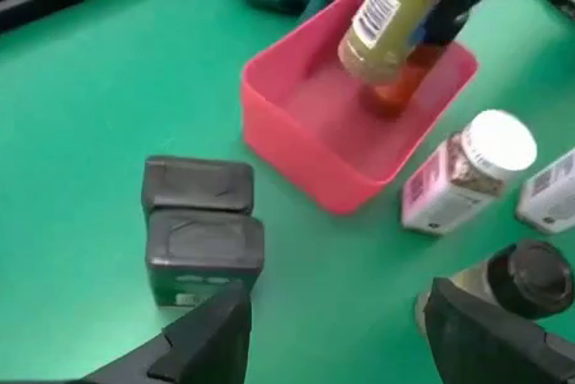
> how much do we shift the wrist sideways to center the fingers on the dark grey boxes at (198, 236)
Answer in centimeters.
6.1cm left
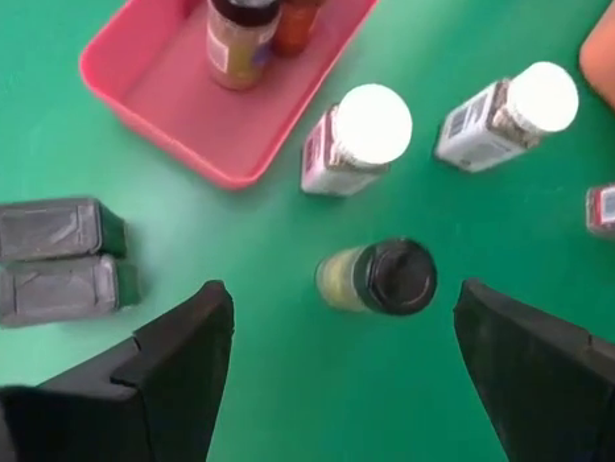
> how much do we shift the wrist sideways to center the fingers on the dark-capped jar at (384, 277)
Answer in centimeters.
3.4cm right
